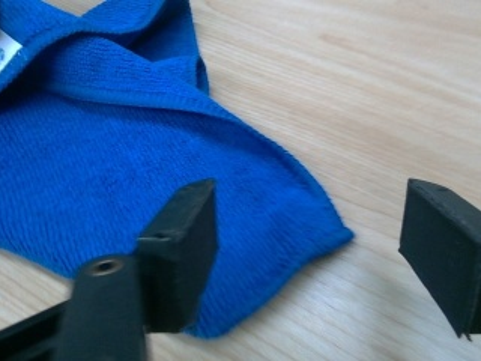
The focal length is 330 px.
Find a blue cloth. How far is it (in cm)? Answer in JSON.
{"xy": [98, 128], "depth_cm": 16.5}
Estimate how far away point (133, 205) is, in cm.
13.2
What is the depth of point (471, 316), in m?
0.069
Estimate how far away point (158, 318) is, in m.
0.067
